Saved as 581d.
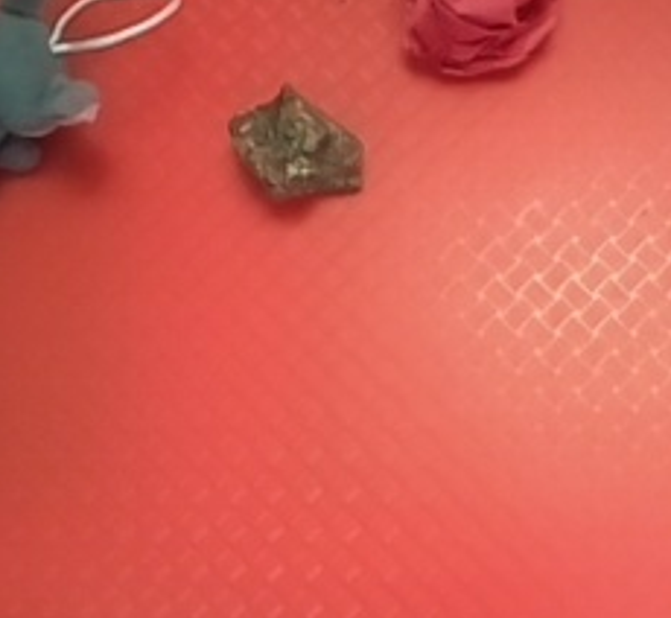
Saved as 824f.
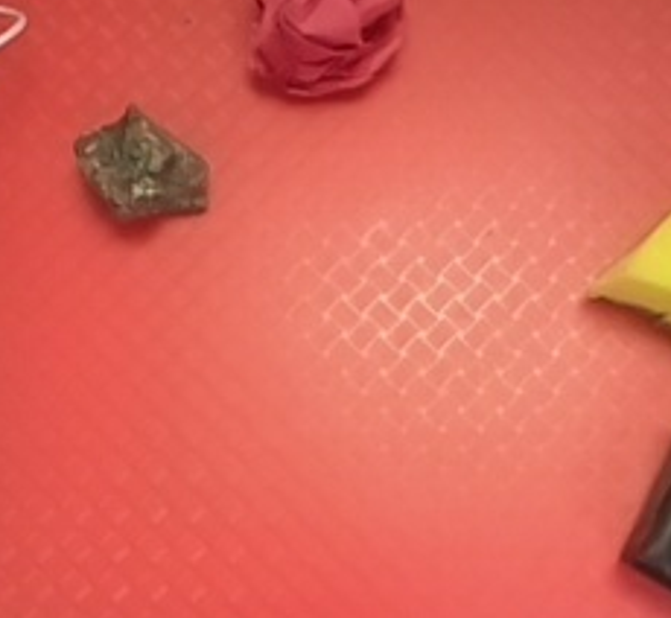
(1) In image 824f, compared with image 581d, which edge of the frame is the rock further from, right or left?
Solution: Right.
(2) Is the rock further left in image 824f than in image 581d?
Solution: Yes.
